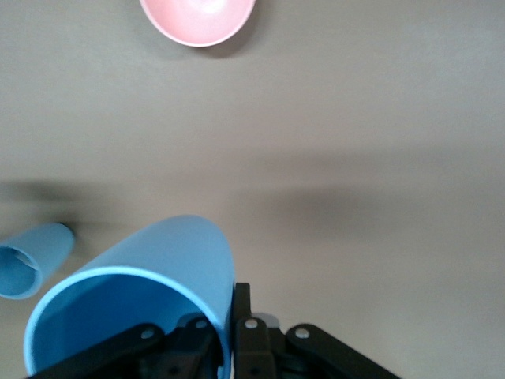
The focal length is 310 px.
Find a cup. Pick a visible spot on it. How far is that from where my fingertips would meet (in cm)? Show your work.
Where the fingertips would meet: pixel (234, 302), depth ≈ 16.4 cm
Cup: pixel (170, 272), depth ≈ 10.8 cm
Ahead = object depth − fingertip depth = 10.8 − 16.4 = -5.6 cm
Right of the fingertips ≈ -1.9 cm
Down from the fingertips ≈ -3.1 cm
Straight-line distance = √(ahead² + right² + down²) = √((-5.6)² + (-1.9)² + (-3.1)²) = 6.7 cm
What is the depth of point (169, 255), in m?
0.120
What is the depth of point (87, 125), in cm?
43.7
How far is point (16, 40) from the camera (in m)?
0.403
